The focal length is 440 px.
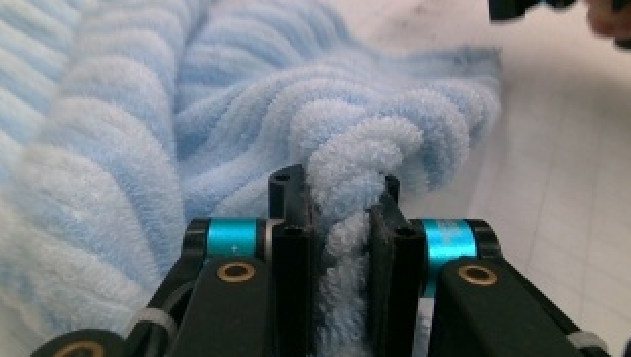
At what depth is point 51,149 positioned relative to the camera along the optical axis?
0.13 m

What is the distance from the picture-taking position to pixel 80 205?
0.354 feet

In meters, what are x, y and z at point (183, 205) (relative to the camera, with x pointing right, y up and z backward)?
(-0.048, -0.010, -0.158)

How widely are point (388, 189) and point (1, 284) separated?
3.94 inches

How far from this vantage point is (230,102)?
0.18m

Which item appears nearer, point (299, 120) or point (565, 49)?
point (299, 120)

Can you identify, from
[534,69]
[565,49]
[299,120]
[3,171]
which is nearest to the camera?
[299,120]

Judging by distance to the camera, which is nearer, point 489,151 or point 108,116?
point 108,116

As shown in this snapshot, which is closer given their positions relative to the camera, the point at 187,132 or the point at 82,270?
the point at 82,270

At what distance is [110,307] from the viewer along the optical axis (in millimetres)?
93

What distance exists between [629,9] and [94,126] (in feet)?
0.97

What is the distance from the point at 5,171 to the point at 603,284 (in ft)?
0.85

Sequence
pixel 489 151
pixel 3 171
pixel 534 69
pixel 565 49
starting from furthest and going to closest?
pixel 565 49 → pixel 534 69 → pixel 489 151 → pixel 3 171

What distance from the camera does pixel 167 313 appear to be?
67 millimetres

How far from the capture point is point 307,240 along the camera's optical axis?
7.9 centimetres

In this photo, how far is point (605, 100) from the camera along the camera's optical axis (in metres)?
0.32

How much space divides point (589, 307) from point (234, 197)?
15.5 centimetres

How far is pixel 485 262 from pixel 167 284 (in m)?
0.05

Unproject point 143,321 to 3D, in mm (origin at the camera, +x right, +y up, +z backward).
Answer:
(-26, -21, -64)

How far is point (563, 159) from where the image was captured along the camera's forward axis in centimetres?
25.8

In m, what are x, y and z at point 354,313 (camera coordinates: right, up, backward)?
(0.008, -0.027, -0.089)

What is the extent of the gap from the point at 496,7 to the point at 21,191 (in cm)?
22.3

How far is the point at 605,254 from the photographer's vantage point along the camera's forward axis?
0.21 meters
